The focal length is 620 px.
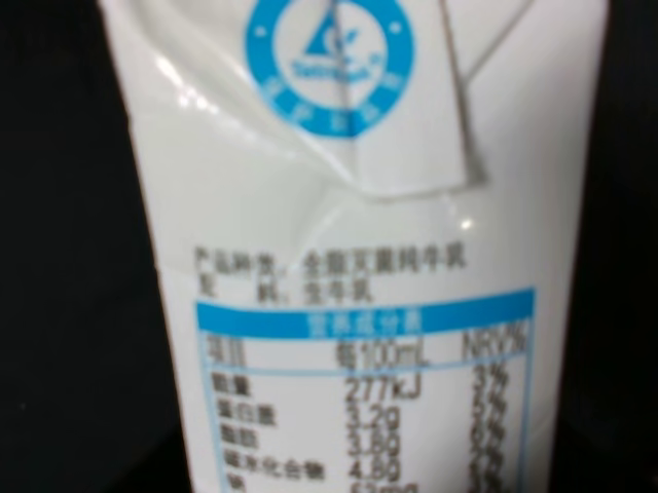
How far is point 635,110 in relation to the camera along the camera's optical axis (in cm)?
28.4

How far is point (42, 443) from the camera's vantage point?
30.5 cm

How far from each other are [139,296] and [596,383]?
0.218m

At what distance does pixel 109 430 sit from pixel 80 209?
0.107 metres

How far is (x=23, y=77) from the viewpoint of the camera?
11.38 inches

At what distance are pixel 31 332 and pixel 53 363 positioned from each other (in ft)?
0.059

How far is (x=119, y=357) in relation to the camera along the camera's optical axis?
0.983 feet

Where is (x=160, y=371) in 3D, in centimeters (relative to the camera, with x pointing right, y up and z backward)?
(-8.0, -6.1, -30.0)

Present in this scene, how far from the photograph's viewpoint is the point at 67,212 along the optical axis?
0.294 m

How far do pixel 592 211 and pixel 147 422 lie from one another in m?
0.230

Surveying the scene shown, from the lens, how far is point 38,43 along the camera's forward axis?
11.32 inches

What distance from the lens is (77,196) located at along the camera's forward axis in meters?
0.294

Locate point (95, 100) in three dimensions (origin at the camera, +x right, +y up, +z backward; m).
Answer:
(-0.107, 0.066, -0.290)

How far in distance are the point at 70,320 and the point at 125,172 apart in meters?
0.076

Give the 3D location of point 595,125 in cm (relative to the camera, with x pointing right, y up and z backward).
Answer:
(12.0, 5.3, -28.3)

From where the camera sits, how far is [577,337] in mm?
291

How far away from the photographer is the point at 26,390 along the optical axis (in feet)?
0.991

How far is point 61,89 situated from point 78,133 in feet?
0.068
